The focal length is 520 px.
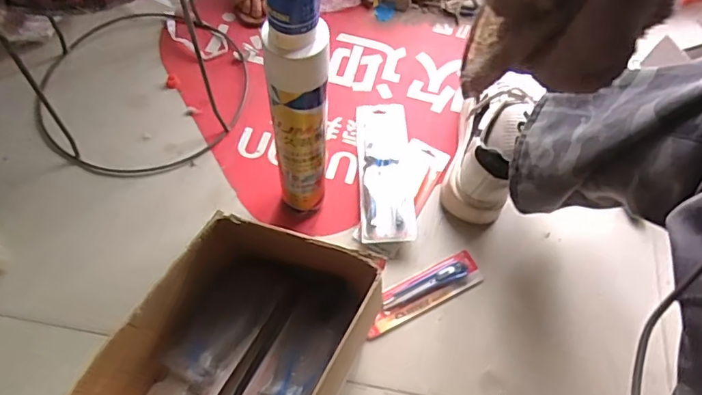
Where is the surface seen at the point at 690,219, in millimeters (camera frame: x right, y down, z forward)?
(263, 17, 399)

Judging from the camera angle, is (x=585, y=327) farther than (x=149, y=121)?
No

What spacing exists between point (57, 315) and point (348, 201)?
42.8cm

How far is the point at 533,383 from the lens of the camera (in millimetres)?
676

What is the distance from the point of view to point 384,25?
0.980 metres

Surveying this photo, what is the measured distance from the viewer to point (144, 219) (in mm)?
765

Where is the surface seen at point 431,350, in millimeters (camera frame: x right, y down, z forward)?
(108, 205, 693)

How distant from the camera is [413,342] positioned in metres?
0.694

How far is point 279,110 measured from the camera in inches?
21.79

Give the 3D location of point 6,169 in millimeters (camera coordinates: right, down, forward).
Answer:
(-525, -42, 787)

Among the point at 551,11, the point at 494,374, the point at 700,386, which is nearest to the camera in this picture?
the point at 551,11

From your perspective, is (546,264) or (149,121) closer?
(546,264)

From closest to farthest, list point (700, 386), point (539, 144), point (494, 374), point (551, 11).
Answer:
point (551, 11) → point (700, 386) → point (539, 144) → point (494, 374)

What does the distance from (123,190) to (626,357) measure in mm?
746

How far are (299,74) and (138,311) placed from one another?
0.265m

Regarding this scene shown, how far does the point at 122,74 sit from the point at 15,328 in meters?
0.436

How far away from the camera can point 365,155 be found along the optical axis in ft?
2.648

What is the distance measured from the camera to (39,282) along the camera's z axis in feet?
2.308

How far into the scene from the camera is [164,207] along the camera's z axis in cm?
77.3

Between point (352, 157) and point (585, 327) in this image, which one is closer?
point (585, 327)

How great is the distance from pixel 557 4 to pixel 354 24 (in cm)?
69.0

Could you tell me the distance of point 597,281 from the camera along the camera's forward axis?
69.9 centimetres

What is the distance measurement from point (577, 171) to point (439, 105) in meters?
0.360
